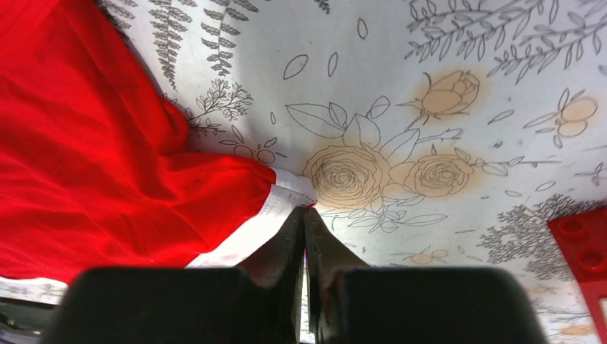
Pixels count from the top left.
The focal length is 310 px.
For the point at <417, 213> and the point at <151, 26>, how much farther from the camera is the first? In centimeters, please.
4.8 centimeters
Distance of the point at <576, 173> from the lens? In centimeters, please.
12.5 centimeters
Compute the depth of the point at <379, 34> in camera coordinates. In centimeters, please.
9.9 centimeters
